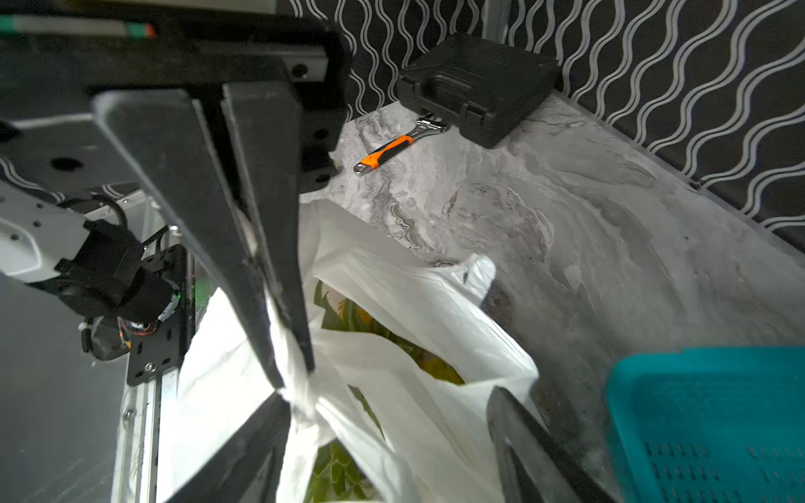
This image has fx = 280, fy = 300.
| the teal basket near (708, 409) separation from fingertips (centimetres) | 33.0 |
